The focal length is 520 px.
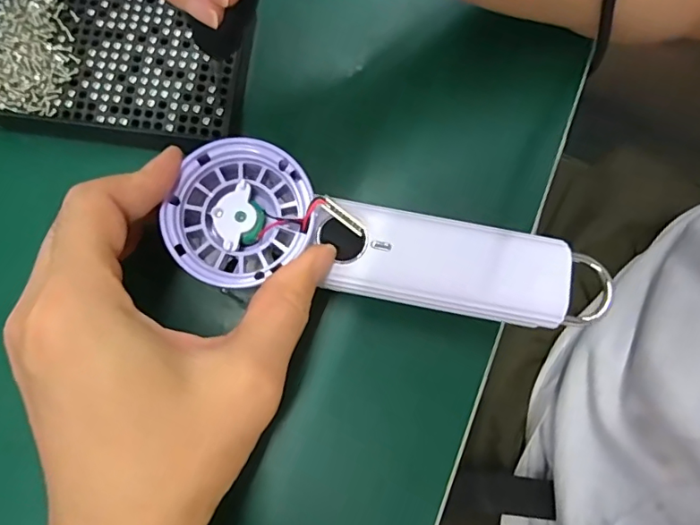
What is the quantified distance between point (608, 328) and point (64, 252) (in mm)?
330

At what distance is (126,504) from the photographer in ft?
0.53

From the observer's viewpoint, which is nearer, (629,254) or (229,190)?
(229,190)

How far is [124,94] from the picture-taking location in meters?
0.26

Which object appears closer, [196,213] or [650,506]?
[196,213]

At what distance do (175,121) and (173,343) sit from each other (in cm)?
13.5

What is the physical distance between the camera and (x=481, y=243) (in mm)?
233

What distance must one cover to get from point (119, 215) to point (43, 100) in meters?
0.12

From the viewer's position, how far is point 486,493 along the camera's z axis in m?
0.38

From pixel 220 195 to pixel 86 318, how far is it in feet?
0.27

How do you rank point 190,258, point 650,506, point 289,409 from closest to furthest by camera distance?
point 190,258 < point 289,409 < point 650,506

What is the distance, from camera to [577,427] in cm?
35.1

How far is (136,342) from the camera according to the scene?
6.29 inches

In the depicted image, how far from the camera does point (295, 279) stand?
7.82 inches

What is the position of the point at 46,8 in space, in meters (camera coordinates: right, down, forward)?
(-0.161, -0.134, 0.255)

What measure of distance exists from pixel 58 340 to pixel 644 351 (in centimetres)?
31.6

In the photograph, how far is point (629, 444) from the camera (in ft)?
1.06

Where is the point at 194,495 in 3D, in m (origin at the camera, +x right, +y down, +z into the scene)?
(-0.049, 0.073, 0.165)

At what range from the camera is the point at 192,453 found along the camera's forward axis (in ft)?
0.54

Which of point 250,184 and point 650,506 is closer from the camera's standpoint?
point 250,184

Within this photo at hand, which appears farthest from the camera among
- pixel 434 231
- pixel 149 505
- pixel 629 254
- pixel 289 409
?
pixel 629 254

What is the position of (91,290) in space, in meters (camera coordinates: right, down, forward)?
(-0.080, 0.009, 0.156)

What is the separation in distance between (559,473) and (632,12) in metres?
0.28
